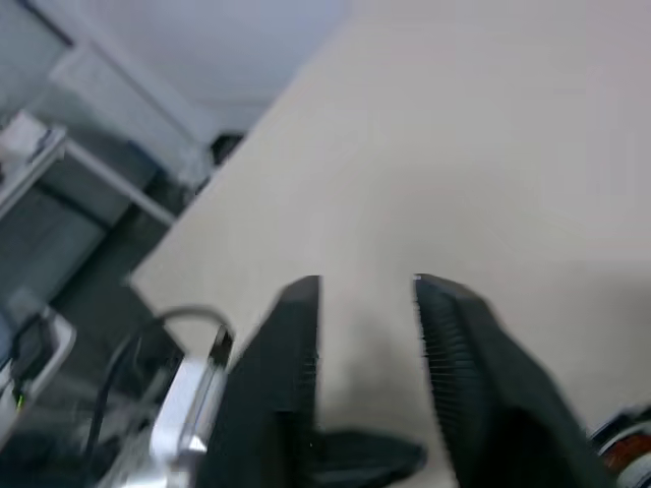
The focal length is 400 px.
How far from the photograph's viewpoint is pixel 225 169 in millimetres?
611

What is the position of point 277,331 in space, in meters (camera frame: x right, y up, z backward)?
(-0.008, -0.016, -0.073)

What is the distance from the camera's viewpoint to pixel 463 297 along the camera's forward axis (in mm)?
81

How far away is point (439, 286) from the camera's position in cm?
8.8

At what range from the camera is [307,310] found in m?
0.078

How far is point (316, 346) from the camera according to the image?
0.261 ft

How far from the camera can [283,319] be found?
75 millimetres

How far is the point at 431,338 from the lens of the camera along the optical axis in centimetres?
8.4

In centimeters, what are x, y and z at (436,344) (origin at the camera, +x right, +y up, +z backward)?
(2.3, -2.0, -8.1)

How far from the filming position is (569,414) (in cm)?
6.3

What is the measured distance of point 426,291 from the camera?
91 millimetres
